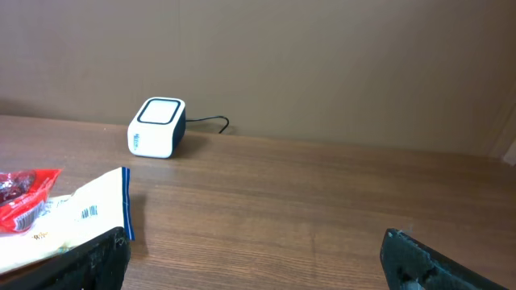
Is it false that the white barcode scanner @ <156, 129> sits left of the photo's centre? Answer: no
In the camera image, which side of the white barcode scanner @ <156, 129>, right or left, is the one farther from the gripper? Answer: left
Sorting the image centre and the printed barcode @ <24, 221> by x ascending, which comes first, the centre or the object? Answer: the object
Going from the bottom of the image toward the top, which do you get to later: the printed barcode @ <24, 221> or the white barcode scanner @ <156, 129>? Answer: the white barcode scanner
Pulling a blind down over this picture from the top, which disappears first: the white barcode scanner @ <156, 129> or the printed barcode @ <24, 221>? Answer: the white barcode scanner
